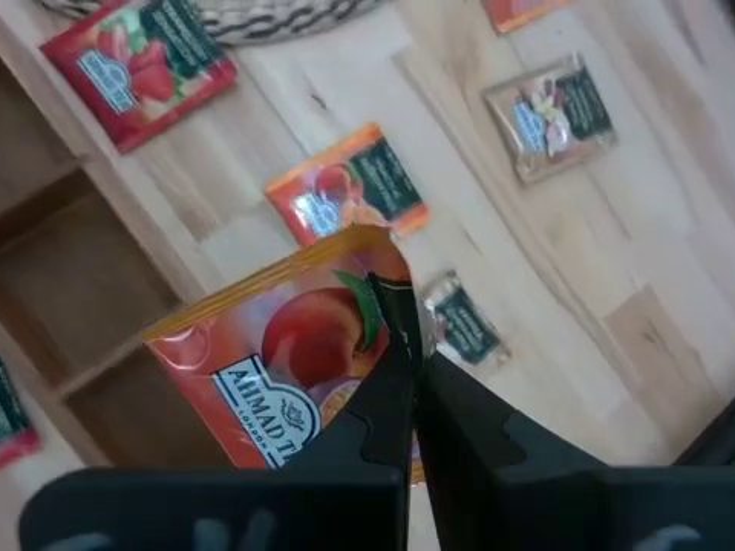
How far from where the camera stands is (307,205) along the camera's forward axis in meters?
0.28

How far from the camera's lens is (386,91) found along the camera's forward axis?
0.29 meters

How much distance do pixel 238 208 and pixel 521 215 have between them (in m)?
0.17

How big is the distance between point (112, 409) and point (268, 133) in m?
0.16

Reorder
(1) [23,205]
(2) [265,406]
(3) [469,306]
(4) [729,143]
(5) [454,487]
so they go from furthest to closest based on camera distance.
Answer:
1. (4) [729,143]
2. (3) [469,306]
3. (1) [23,205]
4. (2) [265,406]
5. (5) [454,487]

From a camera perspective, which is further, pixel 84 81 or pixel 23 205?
pixel 84 81

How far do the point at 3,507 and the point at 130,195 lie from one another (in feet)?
0.53

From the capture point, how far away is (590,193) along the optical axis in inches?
12.78

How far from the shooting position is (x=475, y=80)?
1.011ft

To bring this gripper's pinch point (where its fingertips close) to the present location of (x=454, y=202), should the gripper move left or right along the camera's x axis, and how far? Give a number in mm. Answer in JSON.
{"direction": "right", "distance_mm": 42}

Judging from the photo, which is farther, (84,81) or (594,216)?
(594,216)

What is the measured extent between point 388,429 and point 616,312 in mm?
302

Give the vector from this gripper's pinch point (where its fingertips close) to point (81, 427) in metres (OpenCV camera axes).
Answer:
(-0.128, 0.044, 0.094)

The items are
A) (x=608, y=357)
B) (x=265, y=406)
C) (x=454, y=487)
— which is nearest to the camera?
(x=454, y=487)

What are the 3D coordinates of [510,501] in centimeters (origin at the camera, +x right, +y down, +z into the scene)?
(1.5, 2.4, 5.3)

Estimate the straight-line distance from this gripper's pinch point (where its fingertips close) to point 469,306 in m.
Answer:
0.19

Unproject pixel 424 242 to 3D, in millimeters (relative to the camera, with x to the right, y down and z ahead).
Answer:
(34, -19, 294)

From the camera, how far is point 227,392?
0.11m

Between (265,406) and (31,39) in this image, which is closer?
(265,406)

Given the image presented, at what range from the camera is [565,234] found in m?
0.32

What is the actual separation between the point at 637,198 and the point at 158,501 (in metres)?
0.36

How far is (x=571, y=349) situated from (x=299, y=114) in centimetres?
22.0

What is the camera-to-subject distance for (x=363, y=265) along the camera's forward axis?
100 millimetres

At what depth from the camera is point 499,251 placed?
306 mm

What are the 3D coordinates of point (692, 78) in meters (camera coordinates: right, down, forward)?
(0.230, -0.139, 0.350)

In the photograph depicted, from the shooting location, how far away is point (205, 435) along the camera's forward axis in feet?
0.82

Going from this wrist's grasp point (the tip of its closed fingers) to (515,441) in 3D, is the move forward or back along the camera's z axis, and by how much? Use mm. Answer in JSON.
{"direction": "back", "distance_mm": 44}
